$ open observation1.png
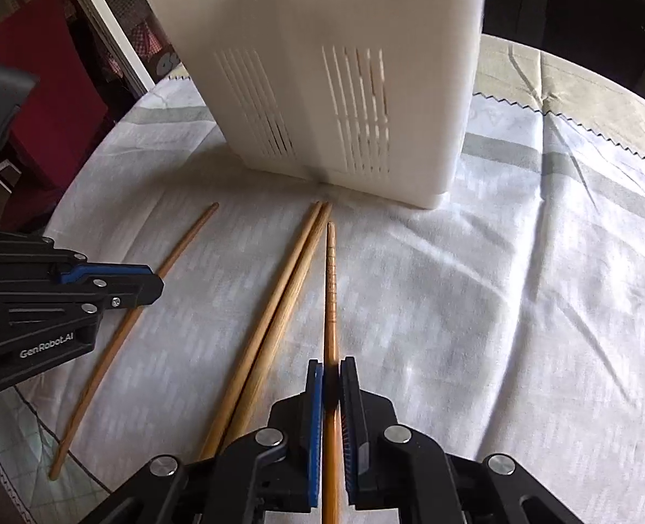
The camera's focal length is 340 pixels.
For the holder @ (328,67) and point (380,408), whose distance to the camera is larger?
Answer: holder @ (328,67)
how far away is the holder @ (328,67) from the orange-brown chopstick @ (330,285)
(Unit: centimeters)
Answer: 9.4
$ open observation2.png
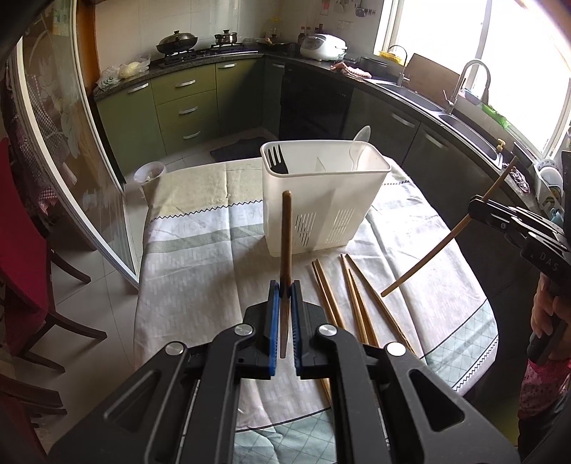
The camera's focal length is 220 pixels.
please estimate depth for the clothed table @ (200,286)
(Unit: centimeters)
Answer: 28.8
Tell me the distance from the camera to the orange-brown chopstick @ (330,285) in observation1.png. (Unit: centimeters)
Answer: 15.0
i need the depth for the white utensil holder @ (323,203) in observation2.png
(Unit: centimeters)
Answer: 24.5
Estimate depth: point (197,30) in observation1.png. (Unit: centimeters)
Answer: 11.5
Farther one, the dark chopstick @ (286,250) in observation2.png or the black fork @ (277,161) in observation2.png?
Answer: black fork
